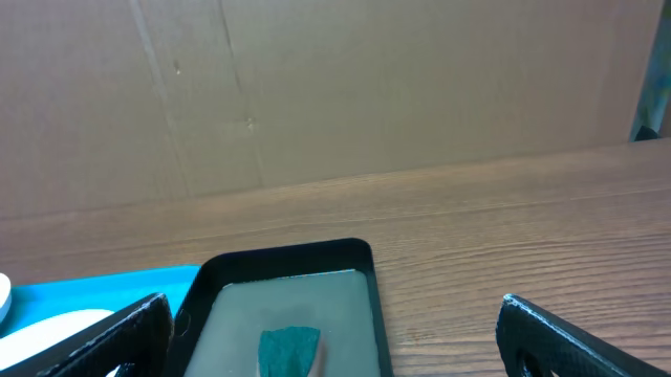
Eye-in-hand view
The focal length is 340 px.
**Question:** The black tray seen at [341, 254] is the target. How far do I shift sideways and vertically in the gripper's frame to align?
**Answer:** The gripper should go 0.3 inches to the right and 6.1 inches down.

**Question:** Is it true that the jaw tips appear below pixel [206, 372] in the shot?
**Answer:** No.

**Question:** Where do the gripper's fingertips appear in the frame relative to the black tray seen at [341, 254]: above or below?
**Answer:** In the frame, the gripper's fingertips are below the black tray seen at [341, 254].

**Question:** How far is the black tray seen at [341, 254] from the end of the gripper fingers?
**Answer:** 11.3 inches, roughly.

